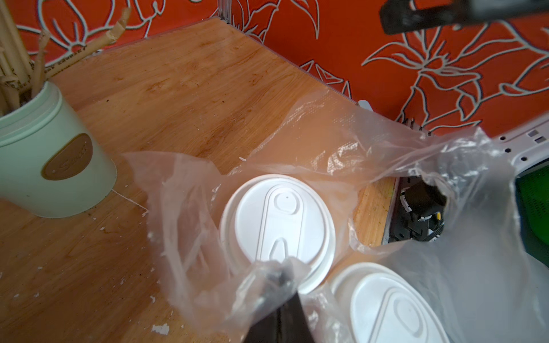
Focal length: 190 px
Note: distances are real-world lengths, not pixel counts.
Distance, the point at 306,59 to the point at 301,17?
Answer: Approx. 4.5 inches
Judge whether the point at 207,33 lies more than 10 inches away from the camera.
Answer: Yes
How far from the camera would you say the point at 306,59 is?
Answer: Approx. 26.5 inches
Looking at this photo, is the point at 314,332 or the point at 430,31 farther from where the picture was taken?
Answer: The point at 430,31
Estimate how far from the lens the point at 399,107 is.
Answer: Approx. 24.3 inches
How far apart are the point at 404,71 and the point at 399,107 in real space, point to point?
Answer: Approx. 4.2 inches
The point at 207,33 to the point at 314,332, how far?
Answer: Approx. 27.8 inches
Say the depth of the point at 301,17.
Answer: Approx. 23.6 inches
